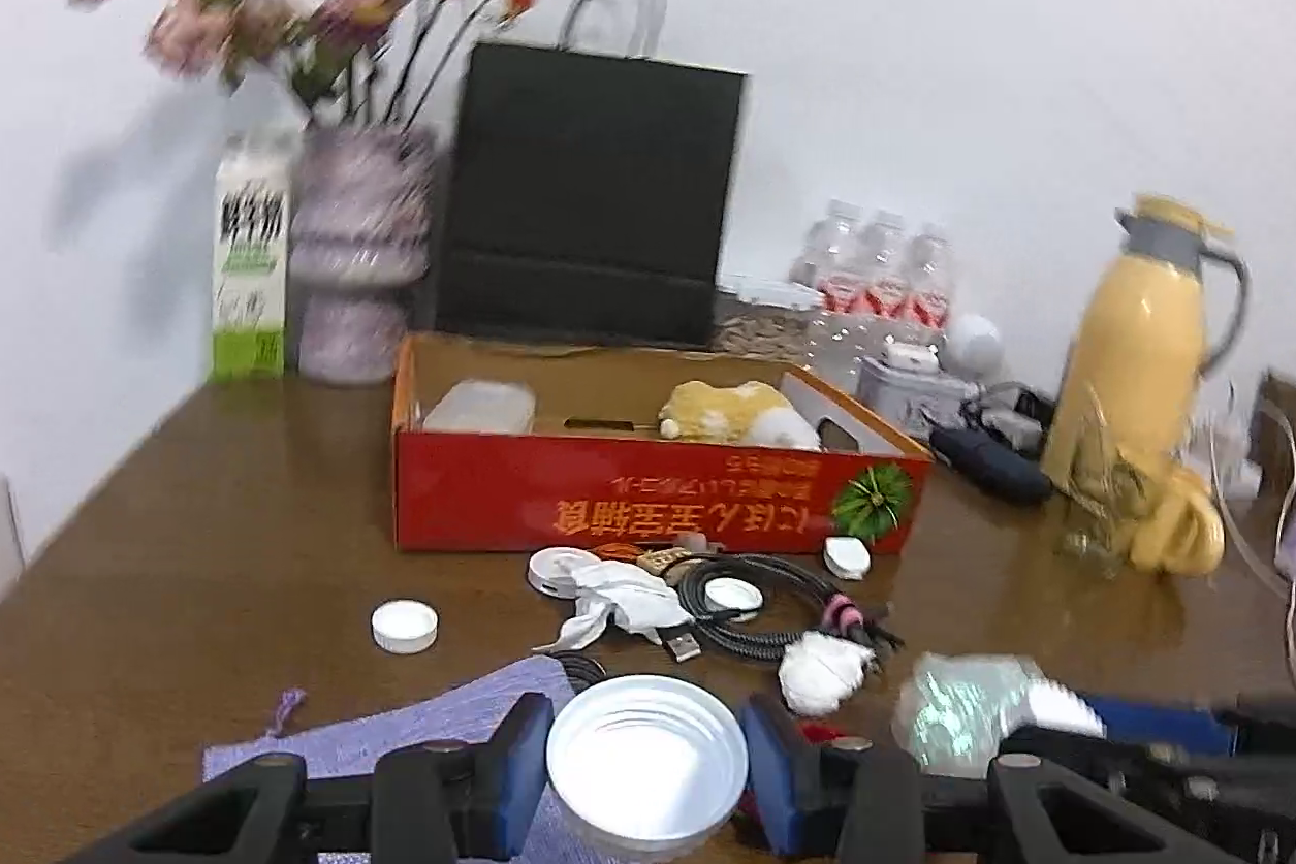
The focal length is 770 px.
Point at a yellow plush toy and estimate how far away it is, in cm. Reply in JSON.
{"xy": [740, 411], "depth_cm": 58.8}
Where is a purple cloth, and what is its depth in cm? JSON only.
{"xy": [468, 713], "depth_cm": 27.3}
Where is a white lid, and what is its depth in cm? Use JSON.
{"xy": [648, 767], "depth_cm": 13.8}
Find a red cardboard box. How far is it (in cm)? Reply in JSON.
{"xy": [658, 493], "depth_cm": 42.9}
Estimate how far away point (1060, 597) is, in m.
0.480
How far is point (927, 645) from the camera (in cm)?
39.9
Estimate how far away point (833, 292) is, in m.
0.775
